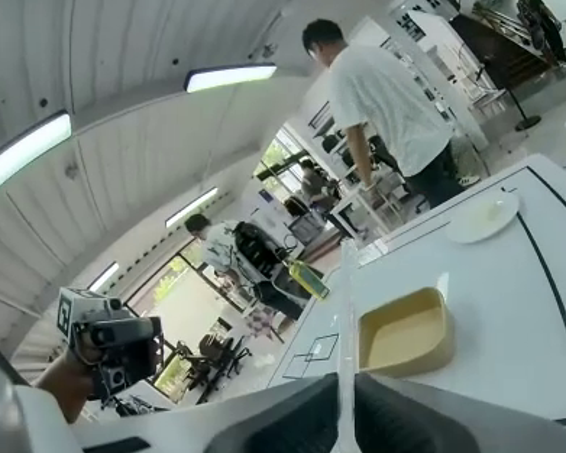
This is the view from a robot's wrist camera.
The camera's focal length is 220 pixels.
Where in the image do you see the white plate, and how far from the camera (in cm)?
(485, 219), 30cm
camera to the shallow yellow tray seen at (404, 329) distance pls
about 29cm
